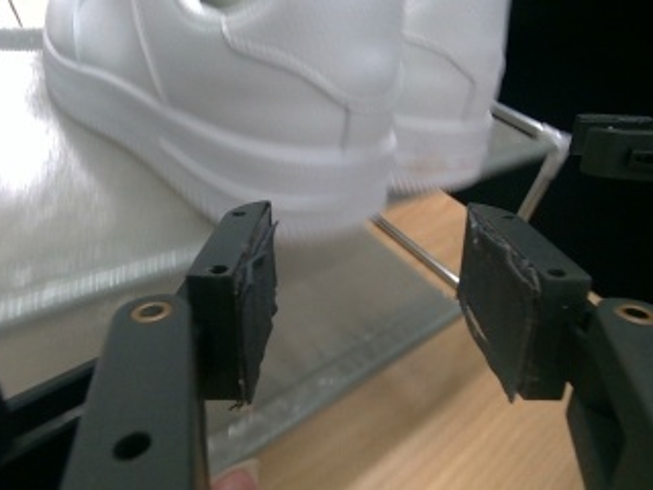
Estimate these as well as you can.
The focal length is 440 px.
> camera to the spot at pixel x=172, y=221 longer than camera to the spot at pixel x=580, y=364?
yes
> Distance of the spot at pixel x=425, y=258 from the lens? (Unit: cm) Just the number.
51.7
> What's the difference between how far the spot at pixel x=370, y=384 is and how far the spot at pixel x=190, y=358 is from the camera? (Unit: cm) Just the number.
30.7
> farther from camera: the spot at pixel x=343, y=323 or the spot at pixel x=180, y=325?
spot at pixel x=343, y=323
